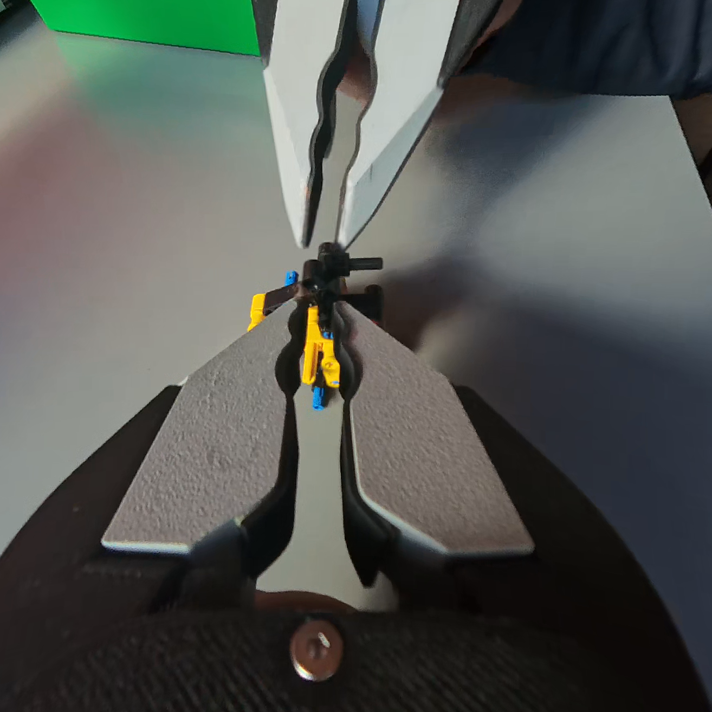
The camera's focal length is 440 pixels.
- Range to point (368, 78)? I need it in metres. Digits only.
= 0.198
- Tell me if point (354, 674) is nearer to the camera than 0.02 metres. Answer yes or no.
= no
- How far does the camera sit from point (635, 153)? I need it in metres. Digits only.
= 0.257
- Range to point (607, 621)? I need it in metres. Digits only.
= 0.060
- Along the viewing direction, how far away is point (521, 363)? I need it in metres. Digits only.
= 0.196
